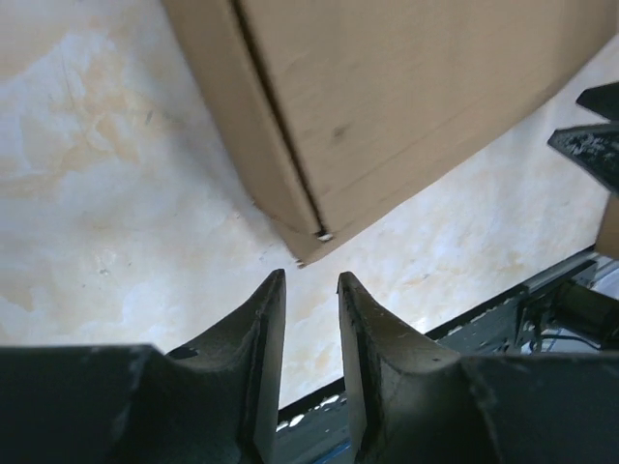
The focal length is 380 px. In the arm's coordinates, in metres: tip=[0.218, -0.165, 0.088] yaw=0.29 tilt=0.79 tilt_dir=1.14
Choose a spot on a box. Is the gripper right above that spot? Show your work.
Box: pixel (344, 103)
Where the gripper would land: (243, 232)
Offset right in the picture ≈ 0.019 m
Offset up in the picture ≈ 0.066 m
Picture right, in the arm's axes = (cos(yaw), sin(yaw)) = (cos(0.29), sin(0.29)) = (0.958, 0.286)
Picture up, in the arm's axes = (-sin(yaw), cos(yaw)) = (-0.286, 0.958)
Move = offset right × picture right + offset up × picture up = 0.019 × (0.958, 0.286) + 0.066 × (-0.286, 0.958) = (-0.001, 0.069) m
New position = tip + move = (0.218, -0.165) + (-0.001, 0.069) = (0.217, -0.096) m
Distance to move = √((-0.001)² + 0.069²) = 0.069 m
Lined up (within 0.02 m)? 0.069 ≥ 0.02, so no
